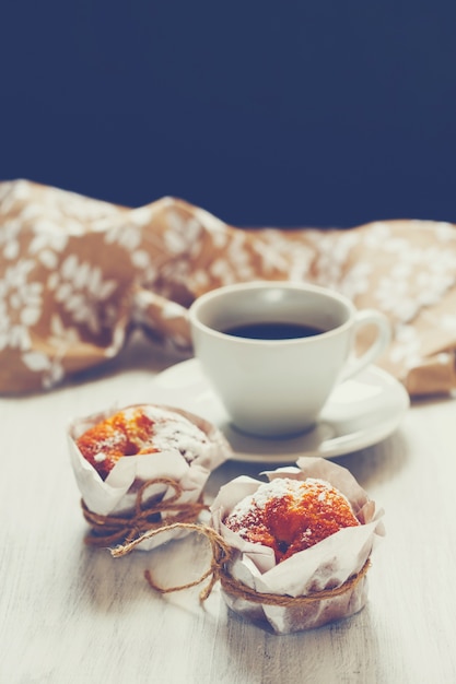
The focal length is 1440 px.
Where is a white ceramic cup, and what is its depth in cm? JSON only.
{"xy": [279, 364], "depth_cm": 78.4}
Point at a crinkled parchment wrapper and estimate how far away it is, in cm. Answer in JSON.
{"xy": [305, 562], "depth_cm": 64.7}
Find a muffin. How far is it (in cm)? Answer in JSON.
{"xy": [297, 544], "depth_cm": 65.7}
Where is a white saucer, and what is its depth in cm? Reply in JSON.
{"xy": [329, 435], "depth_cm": 81.8}
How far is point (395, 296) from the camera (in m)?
0.973
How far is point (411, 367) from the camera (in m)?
0.893
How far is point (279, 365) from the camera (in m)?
0.784
